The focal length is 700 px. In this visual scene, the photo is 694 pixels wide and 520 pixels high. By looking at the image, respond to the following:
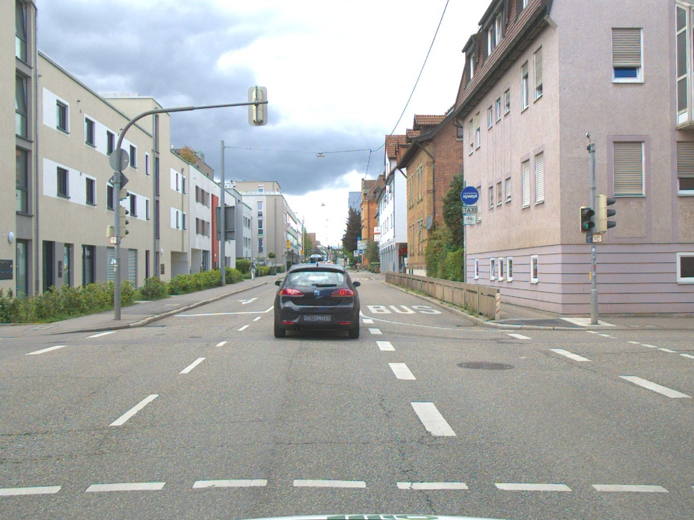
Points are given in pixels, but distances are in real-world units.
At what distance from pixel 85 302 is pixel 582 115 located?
1496 centimetres

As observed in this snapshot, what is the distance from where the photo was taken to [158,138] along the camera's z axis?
163 feet

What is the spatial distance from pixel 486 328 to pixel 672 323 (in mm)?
4442

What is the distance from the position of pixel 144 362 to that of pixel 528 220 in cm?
1396

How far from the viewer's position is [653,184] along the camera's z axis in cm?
1828

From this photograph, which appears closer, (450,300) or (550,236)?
(550,236)

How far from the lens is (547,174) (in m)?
19.4

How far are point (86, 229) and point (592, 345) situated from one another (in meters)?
27.6

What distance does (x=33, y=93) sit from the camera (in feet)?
93.2

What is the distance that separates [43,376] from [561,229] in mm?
13208

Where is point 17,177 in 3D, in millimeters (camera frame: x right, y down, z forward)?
(-12619, -3023, 26768)

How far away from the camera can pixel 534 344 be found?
1323 cm

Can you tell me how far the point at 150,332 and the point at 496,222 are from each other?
45.5ft

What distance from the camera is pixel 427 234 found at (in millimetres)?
43444

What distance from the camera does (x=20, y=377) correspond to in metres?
9.84

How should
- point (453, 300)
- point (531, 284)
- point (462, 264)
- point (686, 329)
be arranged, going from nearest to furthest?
point (686, 329) < point (531, 284) < point (453, 300) < point (462, 264)

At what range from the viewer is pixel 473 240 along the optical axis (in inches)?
1173

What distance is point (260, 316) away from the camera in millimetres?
20666

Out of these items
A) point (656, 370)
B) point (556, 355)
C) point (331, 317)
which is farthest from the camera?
point (331, 317)

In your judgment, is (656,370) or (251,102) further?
(251,102)

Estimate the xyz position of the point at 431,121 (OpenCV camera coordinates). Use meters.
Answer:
(5.56, -8.64, 45.91)

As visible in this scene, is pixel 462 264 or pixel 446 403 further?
pixel 462 264

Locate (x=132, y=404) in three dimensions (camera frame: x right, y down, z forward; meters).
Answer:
(-2.34, 1.50, 7.65)
